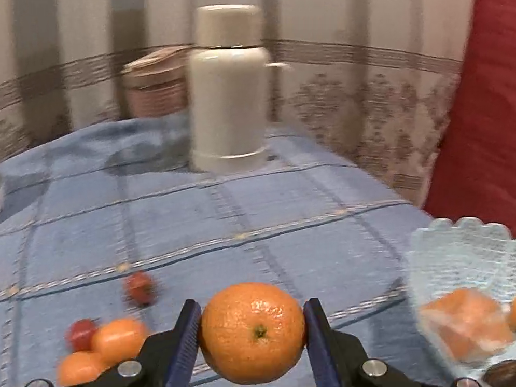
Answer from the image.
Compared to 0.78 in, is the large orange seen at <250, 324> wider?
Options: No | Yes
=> Yes
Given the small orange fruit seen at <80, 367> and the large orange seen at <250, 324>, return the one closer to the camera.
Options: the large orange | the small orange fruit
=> the large orange
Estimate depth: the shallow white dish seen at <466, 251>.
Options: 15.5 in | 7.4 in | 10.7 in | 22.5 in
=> 10.7 in
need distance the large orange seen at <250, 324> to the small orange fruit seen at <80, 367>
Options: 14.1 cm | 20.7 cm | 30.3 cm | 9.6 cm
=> 14.1 cm
